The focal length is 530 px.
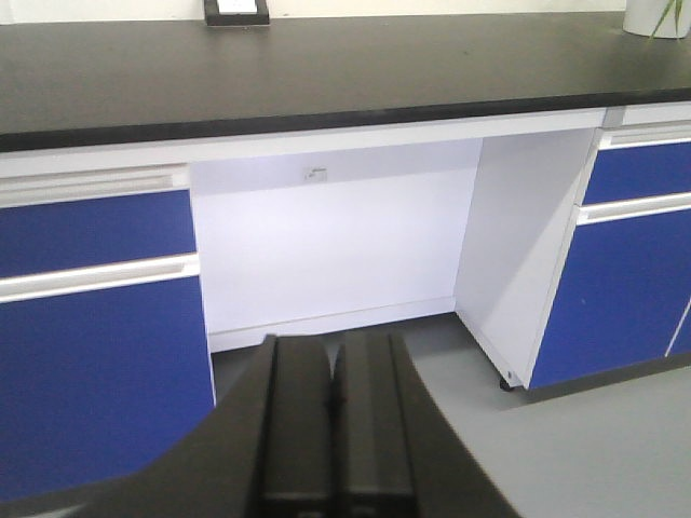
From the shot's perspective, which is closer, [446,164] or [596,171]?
[596,171]

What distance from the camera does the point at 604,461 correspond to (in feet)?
3.75

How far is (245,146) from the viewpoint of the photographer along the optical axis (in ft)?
2.39

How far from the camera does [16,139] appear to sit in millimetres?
640

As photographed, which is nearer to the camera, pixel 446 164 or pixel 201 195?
pixel 201 195

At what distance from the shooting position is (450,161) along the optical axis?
1267 millimetres

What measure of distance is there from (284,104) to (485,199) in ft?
2.24

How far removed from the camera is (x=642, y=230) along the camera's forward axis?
104.9 cm

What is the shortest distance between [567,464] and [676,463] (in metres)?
0.24

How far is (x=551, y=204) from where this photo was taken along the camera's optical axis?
1.05 metres

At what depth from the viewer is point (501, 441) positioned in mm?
1183

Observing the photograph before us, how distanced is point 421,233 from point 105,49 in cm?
81.8

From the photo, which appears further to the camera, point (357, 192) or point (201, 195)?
point (357, 192)

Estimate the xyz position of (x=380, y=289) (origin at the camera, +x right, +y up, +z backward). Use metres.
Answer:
(0.134, -0.145, -1.422)

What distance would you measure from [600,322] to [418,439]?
48.33 inches

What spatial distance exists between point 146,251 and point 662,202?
942 mm

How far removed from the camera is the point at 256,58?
38.25 inches

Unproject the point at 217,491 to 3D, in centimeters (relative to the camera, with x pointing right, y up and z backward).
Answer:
(-1.4, -3.2, -6.7)

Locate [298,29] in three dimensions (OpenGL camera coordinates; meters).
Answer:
(-0.072, 0.469, -1.216)

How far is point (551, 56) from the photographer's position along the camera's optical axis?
1.04 meters

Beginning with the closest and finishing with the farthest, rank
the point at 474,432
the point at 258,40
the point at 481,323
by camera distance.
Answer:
the point at 258,40, the point at 474,432, the point at 481,323

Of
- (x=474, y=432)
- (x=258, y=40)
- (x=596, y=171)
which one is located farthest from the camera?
(x=474, y=432)

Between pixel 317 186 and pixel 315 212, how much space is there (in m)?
0.07
